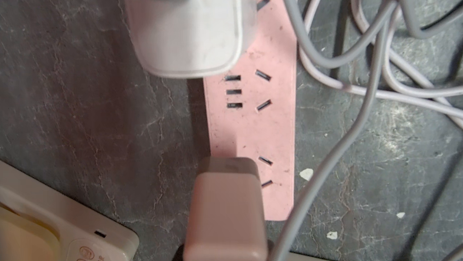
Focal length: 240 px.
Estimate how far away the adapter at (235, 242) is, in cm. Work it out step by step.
Actual size ~ 2.5 cm
Edge pixels: (185, 241), (267, 244)
Size in the image = sqrt((267 - 185)**2 + (244 - 241)**2) = 82 px
Depth = focal length * actual size / size in the image = 240 * 2.5 / 82 = 7.3 cm
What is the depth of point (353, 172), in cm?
14.9
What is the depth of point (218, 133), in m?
0.126
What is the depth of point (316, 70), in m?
0.131
